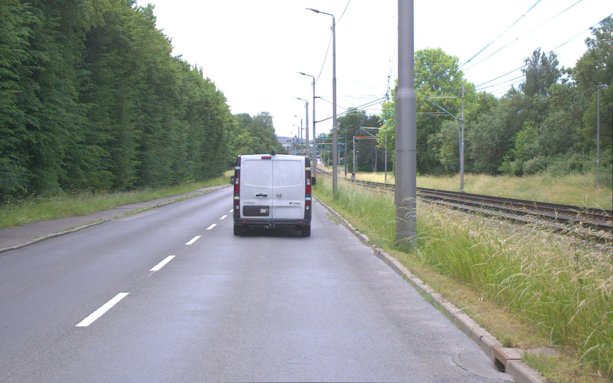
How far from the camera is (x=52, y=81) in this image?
40.7 meters

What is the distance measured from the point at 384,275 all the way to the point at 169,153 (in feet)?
202

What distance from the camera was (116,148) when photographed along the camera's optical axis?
5833 cm

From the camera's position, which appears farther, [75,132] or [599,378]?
[75,132]

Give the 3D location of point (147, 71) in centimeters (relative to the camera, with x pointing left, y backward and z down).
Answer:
(915, -6355, -667)

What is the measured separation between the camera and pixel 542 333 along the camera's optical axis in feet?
32.5

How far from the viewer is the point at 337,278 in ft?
52.8

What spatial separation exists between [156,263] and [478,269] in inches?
269

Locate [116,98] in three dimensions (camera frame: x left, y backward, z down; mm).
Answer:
(9482, -55193, -4456)

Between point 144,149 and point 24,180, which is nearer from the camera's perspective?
point 24,180

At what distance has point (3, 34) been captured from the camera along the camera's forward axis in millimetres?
32502

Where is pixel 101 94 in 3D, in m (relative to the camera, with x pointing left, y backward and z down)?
(9.34, -50.37, -4.27)

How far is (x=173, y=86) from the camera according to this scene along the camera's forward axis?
7786 centimetres

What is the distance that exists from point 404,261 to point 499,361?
9.31 m

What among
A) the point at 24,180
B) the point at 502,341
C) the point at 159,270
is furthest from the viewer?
the point at 24,180

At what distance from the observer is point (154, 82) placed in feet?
218

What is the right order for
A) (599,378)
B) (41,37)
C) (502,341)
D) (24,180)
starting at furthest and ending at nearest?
1. (41,37)
2. (24,180)
3. (502,341)
4. (599,378)

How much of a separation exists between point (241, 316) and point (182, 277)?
14.2 feet

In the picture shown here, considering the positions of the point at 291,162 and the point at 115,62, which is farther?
the point at 115,62

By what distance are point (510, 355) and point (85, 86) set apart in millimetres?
39044

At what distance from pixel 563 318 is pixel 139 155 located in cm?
5358

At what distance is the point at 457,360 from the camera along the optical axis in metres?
9.27

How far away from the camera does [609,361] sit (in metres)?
7.81
